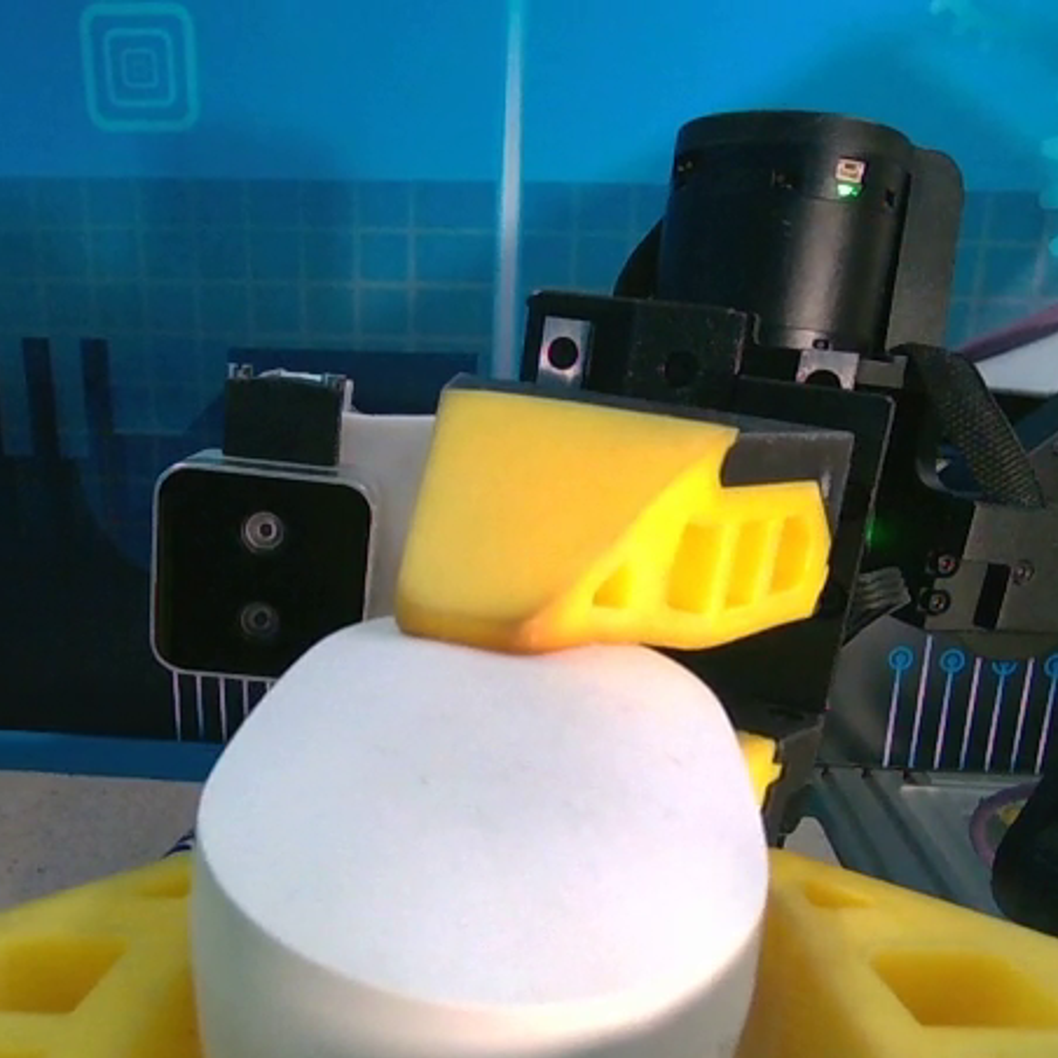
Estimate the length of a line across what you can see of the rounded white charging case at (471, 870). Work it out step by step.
Real size ≈ 3.8 cm
Edge pixels: (195, 870), (766, 870)
Size in pixels = 766 - 195 = 571 px
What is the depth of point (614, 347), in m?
0.15
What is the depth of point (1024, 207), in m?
0.58
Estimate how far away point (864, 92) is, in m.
0.57
